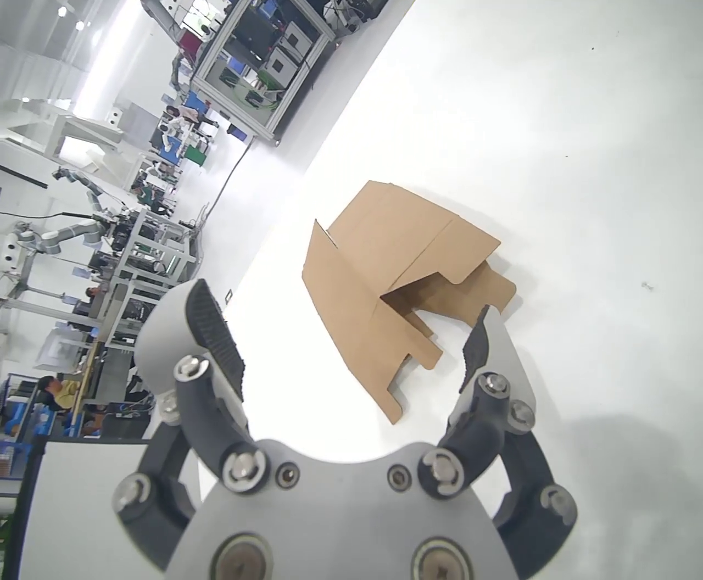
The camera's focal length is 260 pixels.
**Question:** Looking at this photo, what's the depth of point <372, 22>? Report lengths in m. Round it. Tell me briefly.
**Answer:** In this image, the depth of point <372, 22> is roughly 2.2 m.

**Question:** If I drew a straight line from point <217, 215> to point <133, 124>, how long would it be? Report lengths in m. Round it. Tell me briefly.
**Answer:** Point <217, 215> and point <133, 124> sit about 4.5 m from each other.

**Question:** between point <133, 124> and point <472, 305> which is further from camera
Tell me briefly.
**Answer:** Looking at point <133, 124> and point <472, 305>, the one further back is point <133, 124>.

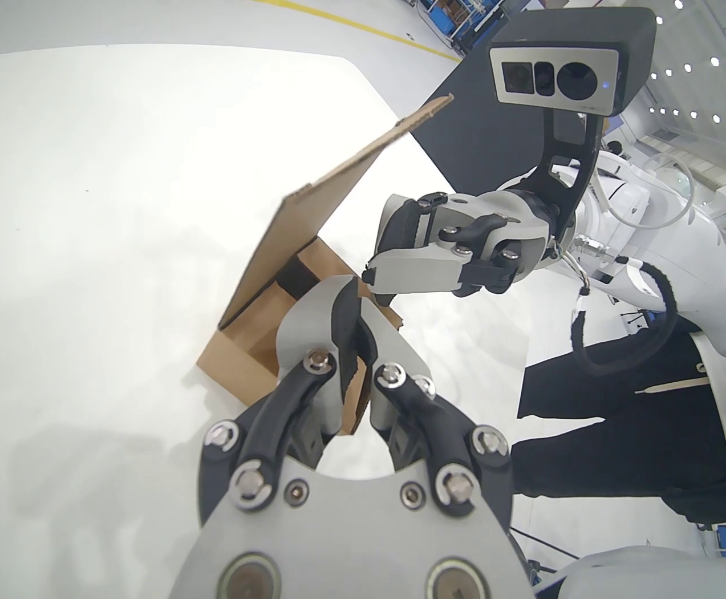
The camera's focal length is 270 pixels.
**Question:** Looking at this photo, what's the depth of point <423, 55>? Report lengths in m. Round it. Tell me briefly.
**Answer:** In this image, the depth of point <423, 55> is roughly 3.6 m.

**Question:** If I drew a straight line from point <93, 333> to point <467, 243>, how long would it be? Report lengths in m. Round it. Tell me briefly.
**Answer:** Point <93, 333> and point <467, 243> sit about 0.2 m from each other.

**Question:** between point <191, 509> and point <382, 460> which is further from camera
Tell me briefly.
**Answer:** Looking at point <191, 509> and point <382, 460>, the one further back is point <382, 460>.

